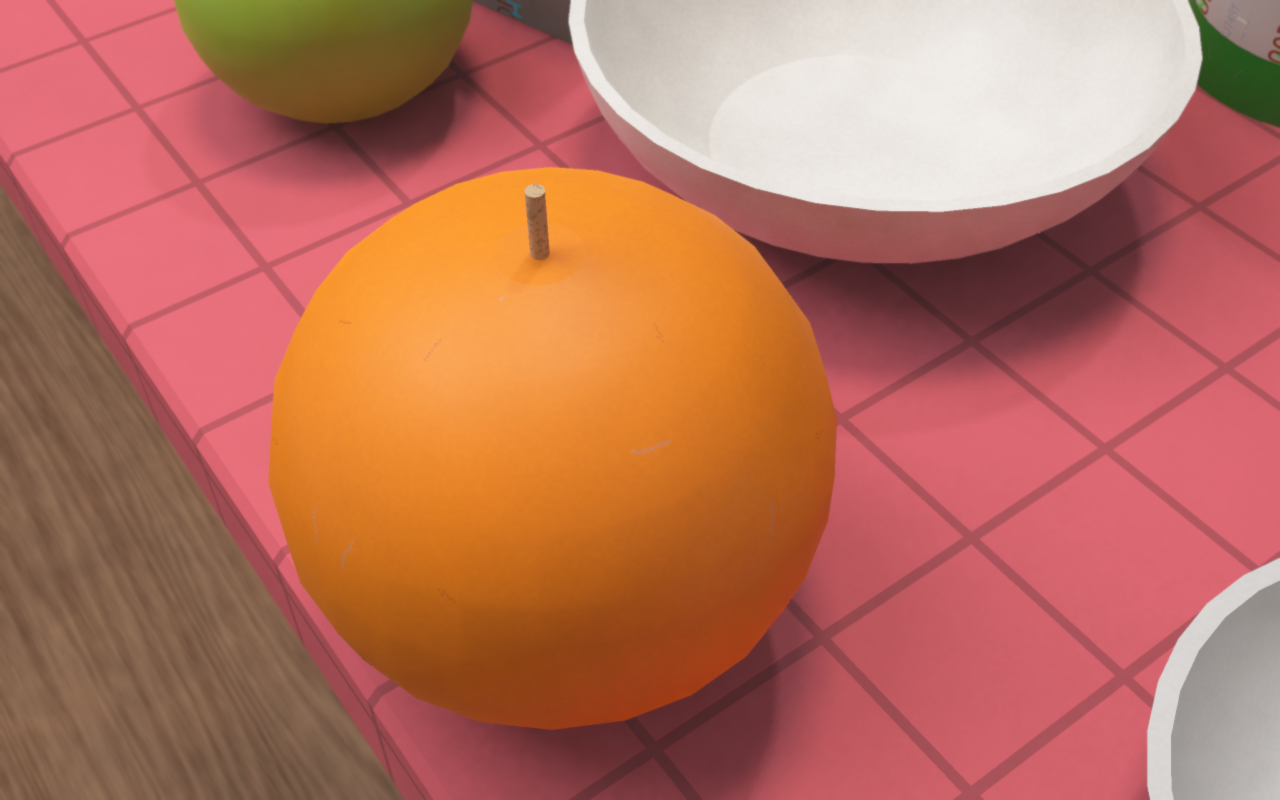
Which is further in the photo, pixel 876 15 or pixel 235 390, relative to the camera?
pixel 876 15

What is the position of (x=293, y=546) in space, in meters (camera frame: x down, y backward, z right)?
(0.019, -0.186, -0.046)

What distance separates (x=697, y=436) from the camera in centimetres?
17.0

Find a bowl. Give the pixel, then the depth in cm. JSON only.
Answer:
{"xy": [889, 111], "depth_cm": 31.3}

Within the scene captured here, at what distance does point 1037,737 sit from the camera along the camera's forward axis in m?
0.214

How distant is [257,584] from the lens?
1.313m

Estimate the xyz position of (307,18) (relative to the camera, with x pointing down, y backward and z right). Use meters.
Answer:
(-0.076, -0.278, -0.066)

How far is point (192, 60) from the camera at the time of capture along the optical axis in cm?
33.6

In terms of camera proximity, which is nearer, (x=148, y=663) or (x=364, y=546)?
(x=364, y=546)

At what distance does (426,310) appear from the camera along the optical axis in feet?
0.568

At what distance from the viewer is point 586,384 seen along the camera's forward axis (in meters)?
0.167

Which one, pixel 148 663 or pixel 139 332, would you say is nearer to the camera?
pixel 139 332

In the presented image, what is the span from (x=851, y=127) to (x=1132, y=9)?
6.3cm

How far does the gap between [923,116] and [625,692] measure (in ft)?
0.583

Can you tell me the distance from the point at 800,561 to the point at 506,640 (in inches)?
1.67

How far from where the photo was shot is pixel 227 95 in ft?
1.071

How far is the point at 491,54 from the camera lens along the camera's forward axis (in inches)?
13.25

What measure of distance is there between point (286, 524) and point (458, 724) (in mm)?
49
